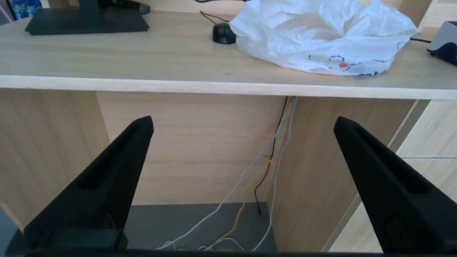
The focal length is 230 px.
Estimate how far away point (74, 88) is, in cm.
34.6
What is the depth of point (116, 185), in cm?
8.6
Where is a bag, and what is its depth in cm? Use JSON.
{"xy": [330, 48], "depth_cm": 35.9}
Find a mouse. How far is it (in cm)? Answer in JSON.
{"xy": [224, 36], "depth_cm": 48.9}
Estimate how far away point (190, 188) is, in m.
1.194
